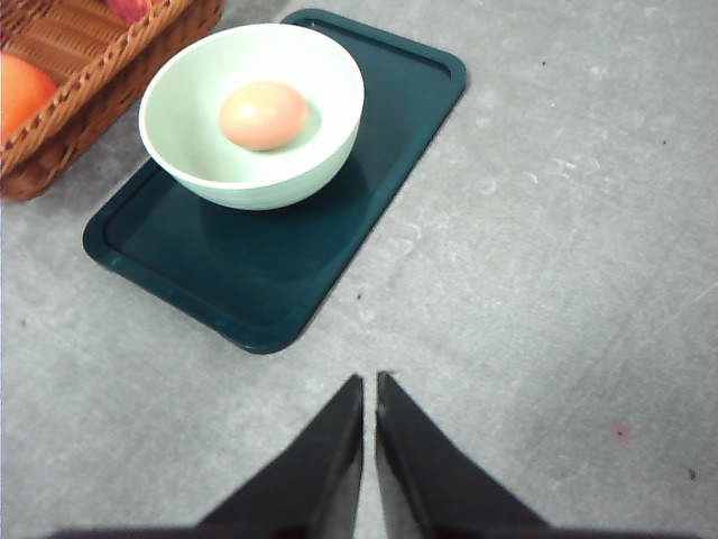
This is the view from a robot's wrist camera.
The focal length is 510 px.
Determine whether the egg at pixel x=263, y=115 is positioned farther from the camera than the surface at x=671, y=64. nope
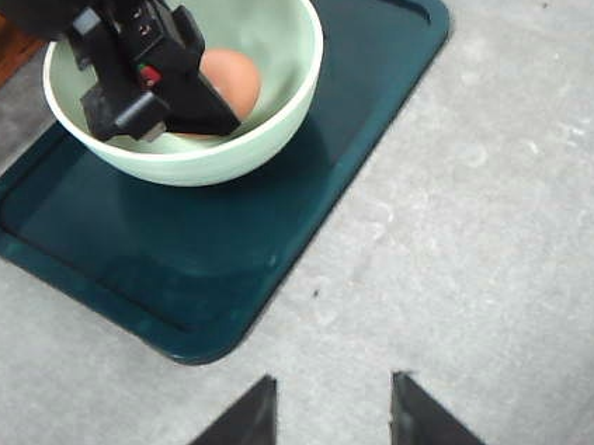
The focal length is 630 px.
Determine whether the bowl at pixel x=273, y=28 is positioned farther from the camera than the surface at x=218, y=341. yep
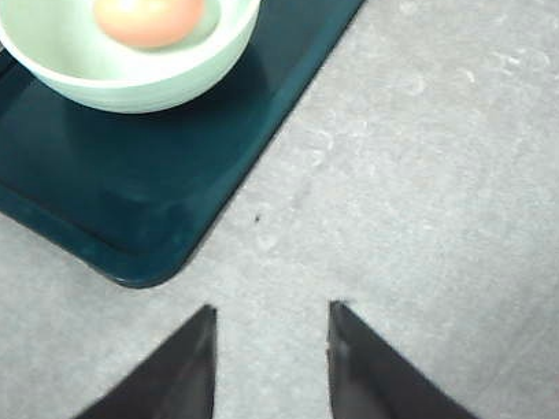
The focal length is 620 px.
Determine whether the surface at x=119, y=273 is positioned farther from the camera than the surface at x=445, y=77. nope
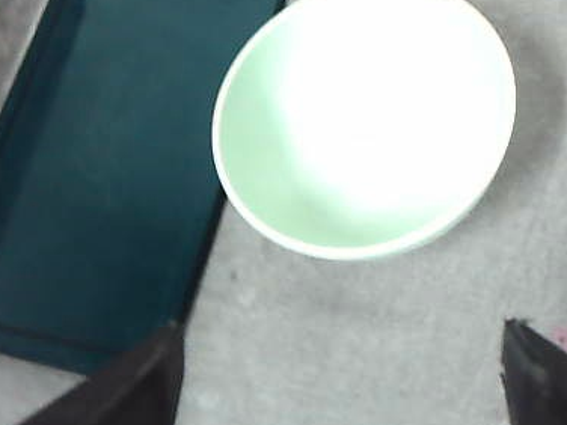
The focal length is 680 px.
Determine whether the dark tray at pixel x=92, y=168 is positioned farther from the camera than the surface at x=128, y=404. yep
